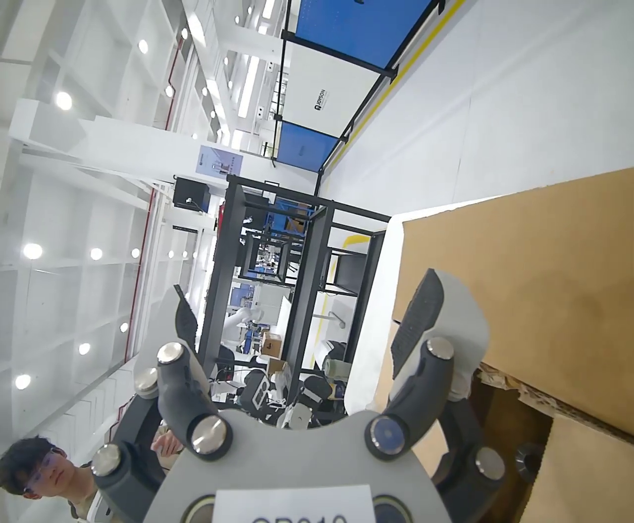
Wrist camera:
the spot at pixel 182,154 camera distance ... 315.5 cm.
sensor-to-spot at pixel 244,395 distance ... 44.0 cm.
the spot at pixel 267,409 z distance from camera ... 46.8 cm.
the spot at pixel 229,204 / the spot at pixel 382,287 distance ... 53.0 cm.
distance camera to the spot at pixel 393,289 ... 60.3 cm.
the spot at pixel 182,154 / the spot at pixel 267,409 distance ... 362.3 cm.
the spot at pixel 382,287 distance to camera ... 65.2 cm.
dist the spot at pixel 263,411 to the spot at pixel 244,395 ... 5.6 cm.
